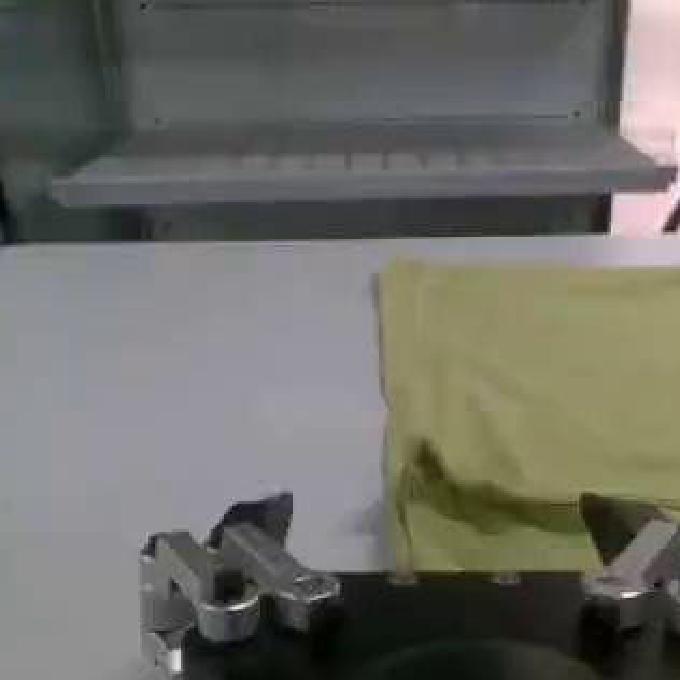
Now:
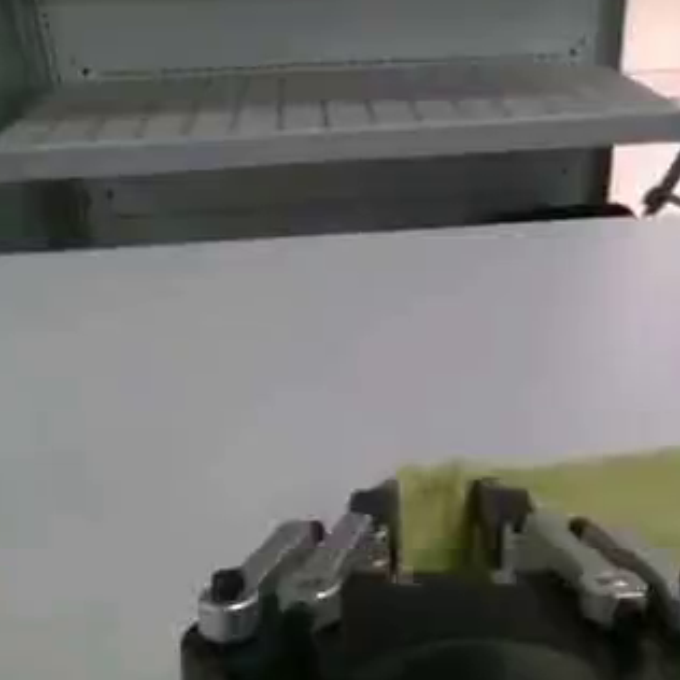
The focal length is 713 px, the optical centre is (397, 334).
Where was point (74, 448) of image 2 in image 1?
[104, 346]
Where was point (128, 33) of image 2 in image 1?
[193, 90]
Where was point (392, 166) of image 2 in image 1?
[413, 209]
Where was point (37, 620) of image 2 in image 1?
[71, 416]
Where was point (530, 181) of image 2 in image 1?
[537, 226]
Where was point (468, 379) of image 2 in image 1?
[360, 324]
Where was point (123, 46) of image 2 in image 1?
[189, 101]
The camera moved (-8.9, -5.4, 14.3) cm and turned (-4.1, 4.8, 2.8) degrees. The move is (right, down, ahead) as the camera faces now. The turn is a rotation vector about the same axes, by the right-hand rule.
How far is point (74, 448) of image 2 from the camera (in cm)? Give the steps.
In image 1: (104, 346)
Lens distortion: small
Corrected for the turn = (104, 346) rotated by (4.1, -4.8, -2.8) degrees = (31, 311)
Disparity in y = 311 - 448 = -137 px
Pixels from centre = 311 - 334 = -23 px
Depth = (focal length × move down - pixels from centre × move ahead) / disparity = (713 × (-5.4) - (-23) × 14.3) / (-137) = (-3850.2 - (-328.9)) / (-137) = -3521.3 / (-137) = 25.7 cm
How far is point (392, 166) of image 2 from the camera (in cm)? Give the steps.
In image 1: (413, 209)
Lens distortion: small
Corrected for the turn = (413, 209) rotated by (4.1, -4.8, -2.8) degrees = (345, 156)
Disparity in x = 345 - 392 = -47 px
Pixels from centre = 345 - 397 = -52 px
Depth = (focal length × move right - pixels from centre × move ahead) / disparity = (713 × (-8.9) - (-52) × 14.3) / (-47) = (-6345.7 - (-743.6)) / (-47) = -5602.1 / (-47) = 119.2 cm
